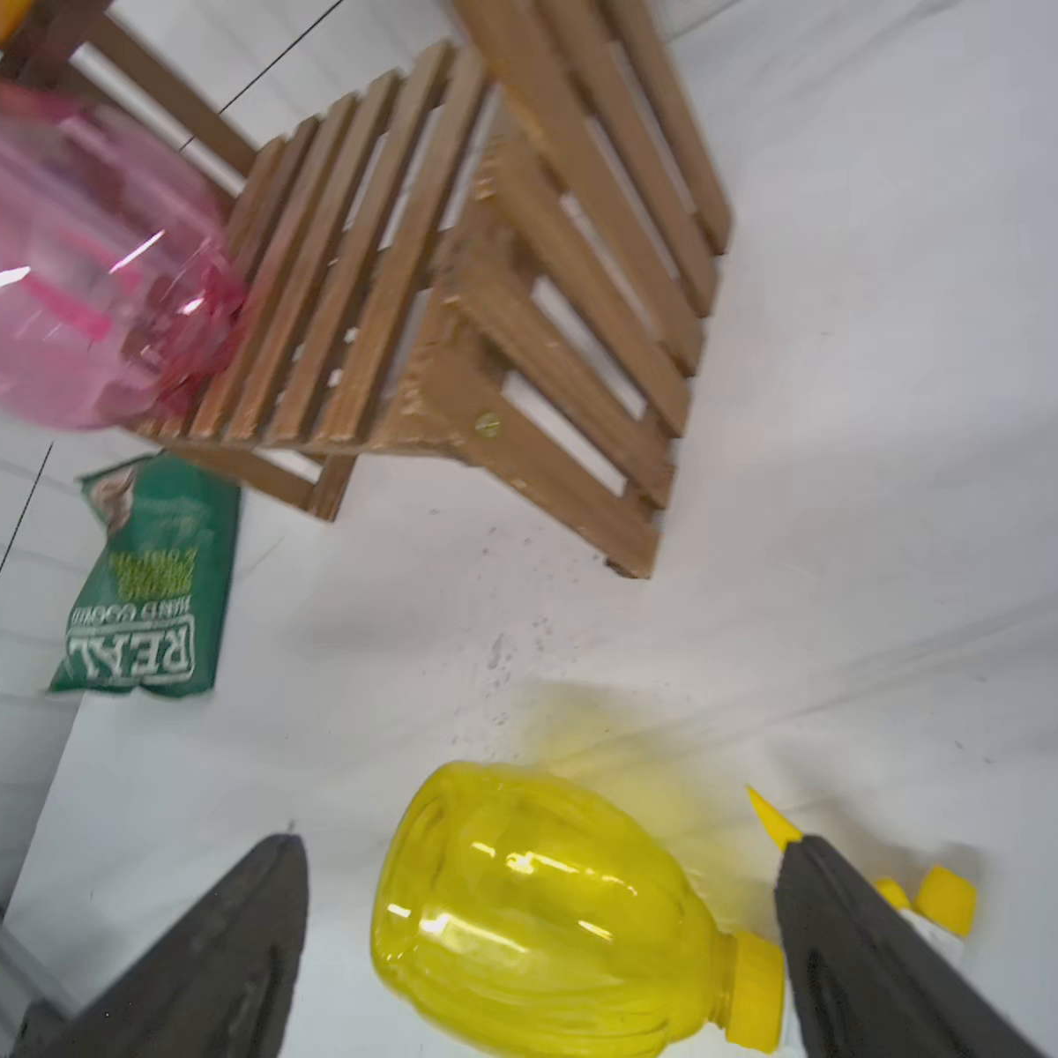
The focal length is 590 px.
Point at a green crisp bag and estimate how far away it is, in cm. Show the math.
Pixel: (146, 619)
Opposite edges: (93, 570), (229, 590)
Size in the image = sqrt((229 - 93)^2 + (590 - 570)^2) = 137 px
Physical size ≈ 12.8 cm
Distance from the camera = focal length * physical size / size in the image = 590 * 12.8 / 137 = 55.1 cm
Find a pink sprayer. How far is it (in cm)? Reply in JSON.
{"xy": [29, 226], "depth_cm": 24.7}
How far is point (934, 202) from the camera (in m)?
0.280
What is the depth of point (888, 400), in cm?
26.3
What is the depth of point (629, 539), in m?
0.281
